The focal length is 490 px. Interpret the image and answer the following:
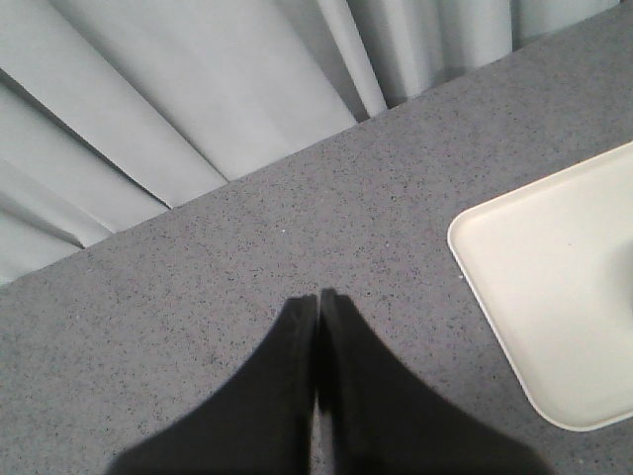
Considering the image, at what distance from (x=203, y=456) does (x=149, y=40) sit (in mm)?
511

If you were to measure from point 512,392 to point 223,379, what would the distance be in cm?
27.5

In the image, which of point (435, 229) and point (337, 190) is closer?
point (435, 229)

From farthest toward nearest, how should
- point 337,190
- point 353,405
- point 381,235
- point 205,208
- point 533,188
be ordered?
1. point 205,208
2. point 337,190
3. point 381,235
4. point 533,188
5. point 353,405

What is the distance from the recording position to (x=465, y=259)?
47.5 cm

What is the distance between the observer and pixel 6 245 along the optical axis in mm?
637

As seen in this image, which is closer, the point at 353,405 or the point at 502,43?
the point at 353,405

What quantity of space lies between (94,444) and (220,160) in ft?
1.136

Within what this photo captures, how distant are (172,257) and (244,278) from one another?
114mm

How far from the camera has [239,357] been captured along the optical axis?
0.506 m

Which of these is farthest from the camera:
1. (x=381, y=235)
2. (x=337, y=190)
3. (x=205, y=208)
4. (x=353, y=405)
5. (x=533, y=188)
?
(x=205, y=208)

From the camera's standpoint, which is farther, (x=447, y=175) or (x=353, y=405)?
(x=447, y=175)

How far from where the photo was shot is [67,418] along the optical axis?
21.22 inches

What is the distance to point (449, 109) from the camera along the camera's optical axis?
0.587m

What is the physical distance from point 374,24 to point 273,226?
0.845 feet

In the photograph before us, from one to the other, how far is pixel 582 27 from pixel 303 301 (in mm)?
620

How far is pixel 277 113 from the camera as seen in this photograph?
0.584 metres

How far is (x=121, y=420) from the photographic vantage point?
51.5 cm

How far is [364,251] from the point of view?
52.2 cm

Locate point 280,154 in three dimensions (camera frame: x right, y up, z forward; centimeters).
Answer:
(-4.8, 8.2, 63.6)

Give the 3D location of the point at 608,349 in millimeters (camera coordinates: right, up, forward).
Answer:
(233, -105, 393)

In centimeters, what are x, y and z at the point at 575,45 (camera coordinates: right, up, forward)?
(29.9, 20.0, 57.1)

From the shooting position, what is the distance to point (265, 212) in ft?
1.970
